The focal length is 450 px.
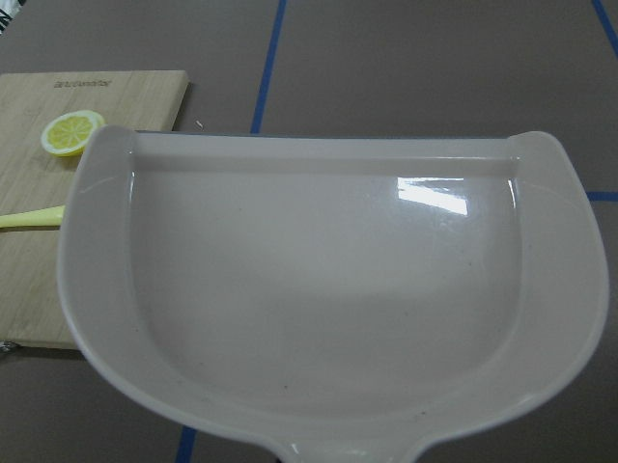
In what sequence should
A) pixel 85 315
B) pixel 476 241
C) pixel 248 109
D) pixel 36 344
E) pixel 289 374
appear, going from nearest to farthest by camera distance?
pixel 85 315 < pixel 289 374 < pixel 476 241 < pixel 36 344 < pixel 248 109

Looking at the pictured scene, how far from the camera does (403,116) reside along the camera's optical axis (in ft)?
1.55

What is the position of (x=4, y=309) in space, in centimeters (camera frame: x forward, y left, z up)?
(37.1, 25.3, -6.2)

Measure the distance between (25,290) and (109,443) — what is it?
15.2 centimetres

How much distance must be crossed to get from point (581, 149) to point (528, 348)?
299 millimetres

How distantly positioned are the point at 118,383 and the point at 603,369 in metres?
0.32

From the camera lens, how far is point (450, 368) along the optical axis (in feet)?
0.72

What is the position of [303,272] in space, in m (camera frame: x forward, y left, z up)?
(0.240, 0.003, -0.020)

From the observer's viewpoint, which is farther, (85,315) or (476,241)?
(476,241)

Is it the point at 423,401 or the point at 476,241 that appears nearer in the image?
the point at 423,401

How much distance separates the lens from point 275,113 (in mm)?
493

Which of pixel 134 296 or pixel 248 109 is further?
pixel 248 109

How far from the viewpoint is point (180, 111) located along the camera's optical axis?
508 mm

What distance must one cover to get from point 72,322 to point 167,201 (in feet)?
0.30

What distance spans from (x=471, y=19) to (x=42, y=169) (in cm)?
52.0

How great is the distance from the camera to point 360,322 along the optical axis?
0.23 m

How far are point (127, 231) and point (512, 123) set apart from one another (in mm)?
383

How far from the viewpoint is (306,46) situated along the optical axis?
0.55 m

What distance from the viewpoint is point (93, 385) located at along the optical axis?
34.5cm

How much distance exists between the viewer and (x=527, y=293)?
232 mm

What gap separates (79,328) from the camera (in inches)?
7.27

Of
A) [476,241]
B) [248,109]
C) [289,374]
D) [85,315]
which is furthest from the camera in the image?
[248,109]

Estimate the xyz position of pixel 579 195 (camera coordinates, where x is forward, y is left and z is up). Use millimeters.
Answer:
(220, -133, 19)
